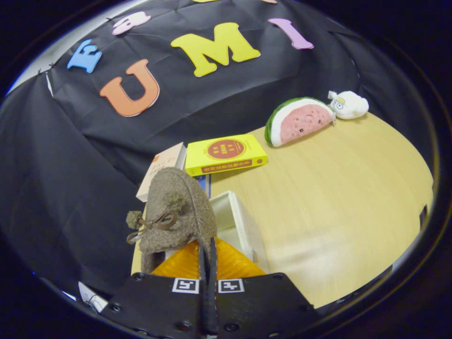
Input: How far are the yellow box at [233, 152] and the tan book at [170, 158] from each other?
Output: Straight-line distance, the yellow box at [233, 152] to the tan book at [170, 158]: 25.5 cm.
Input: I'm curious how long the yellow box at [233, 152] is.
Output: The true length of the yellow box at [233, 152], not its pixel size, is 26.5 cm.
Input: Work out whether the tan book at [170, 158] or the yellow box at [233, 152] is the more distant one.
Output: For the tan book at [170, 158] versus the yellow box at [233, 152], the deeper object is the tan book.
